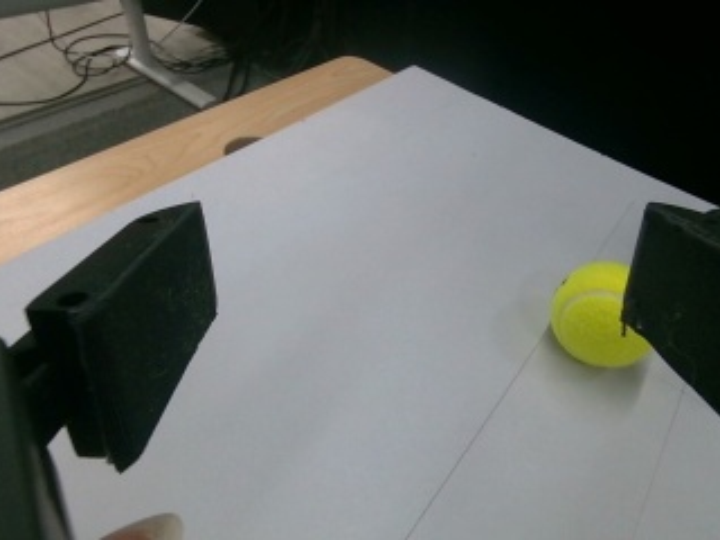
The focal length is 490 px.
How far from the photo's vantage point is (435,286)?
35.1cm

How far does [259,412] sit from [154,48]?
2098 mm

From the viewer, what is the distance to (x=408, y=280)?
35.3cm

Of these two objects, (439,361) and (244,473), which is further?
(439,361)

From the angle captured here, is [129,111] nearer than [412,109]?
No

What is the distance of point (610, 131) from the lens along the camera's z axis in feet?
3.594

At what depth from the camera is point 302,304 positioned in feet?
1.074

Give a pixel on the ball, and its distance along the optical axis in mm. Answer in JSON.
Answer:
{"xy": [597, 316], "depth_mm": 278}

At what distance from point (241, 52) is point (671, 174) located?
1.576 meters

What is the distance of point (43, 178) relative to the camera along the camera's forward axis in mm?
421

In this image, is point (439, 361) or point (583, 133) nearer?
point (439, 361)

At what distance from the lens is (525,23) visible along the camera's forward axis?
44.92 inches

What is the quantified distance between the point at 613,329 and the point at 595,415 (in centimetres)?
5.7

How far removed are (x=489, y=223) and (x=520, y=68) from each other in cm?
96.4

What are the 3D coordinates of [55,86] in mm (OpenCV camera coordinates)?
(-1055, -637, 1750)

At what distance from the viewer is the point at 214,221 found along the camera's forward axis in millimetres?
374

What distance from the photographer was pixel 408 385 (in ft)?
0.962

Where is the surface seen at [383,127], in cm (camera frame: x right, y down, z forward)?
(2.5, -14.5, 49.6)
